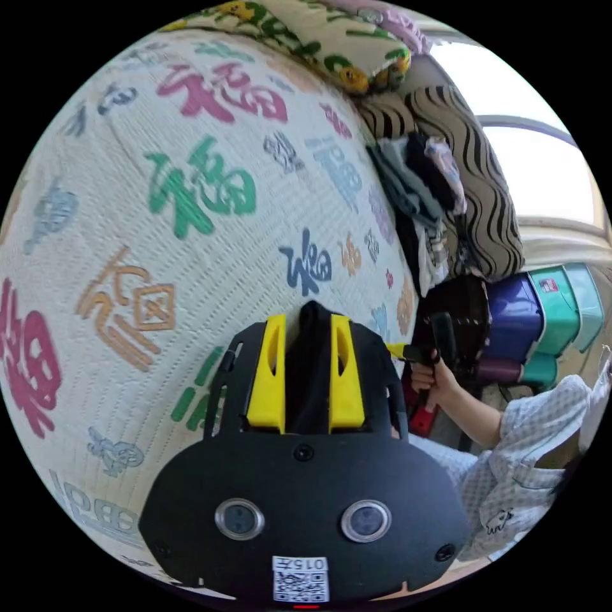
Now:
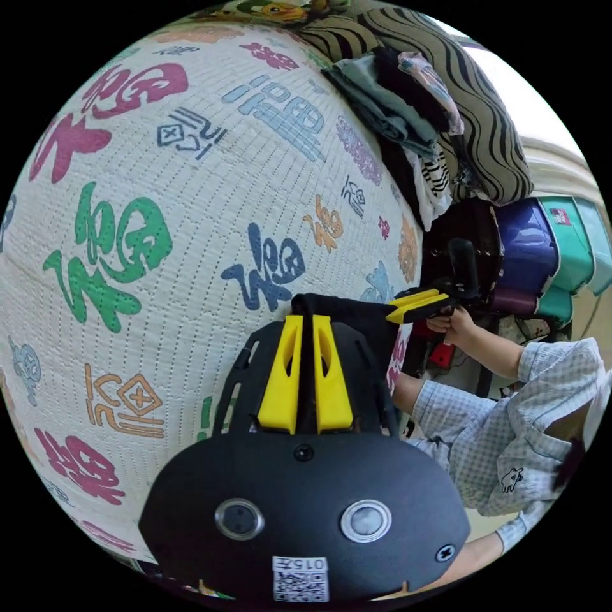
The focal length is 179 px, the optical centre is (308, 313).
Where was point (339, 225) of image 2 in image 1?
[359, 260]
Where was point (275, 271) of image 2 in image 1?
[312, 268]
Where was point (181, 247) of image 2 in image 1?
[260, 215]
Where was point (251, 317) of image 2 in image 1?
[288, 291]
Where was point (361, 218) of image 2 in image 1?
[374, 263]
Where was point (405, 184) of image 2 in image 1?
[410, 252]
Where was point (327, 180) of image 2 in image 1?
[356, 226]
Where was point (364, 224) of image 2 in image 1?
[376, 268]
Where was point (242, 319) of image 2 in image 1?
[281, 289]
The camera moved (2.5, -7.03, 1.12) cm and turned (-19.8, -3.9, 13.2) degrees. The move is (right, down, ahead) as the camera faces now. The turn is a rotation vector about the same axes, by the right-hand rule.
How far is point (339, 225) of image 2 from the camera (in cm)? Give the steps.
Match in image 1: (359, 260)
Lens distortion: too large to triangulate
Depth by eye ~ 18.8 cm
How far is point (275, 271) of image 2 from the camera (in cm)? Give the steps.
Match in image 1: (312, 268)
Lens distortion: small
With the camera's turn undone = (312, 268) rotated by (19.8, 3.9, -13.2) degrees = (306, 192)
Disparity in y = 192 - 271 = -79 px
Pixels from centre = 192 - 313 = -121 px
Depth = (focal length * move down - pixels from centre * move ahead) / disparity = (179 * (-7.03) - (-121) * 1.12) / (-79) = (-1258.37 - (-135.52)) / (-79) = -1122.85 / (-79) = 14.2 cm
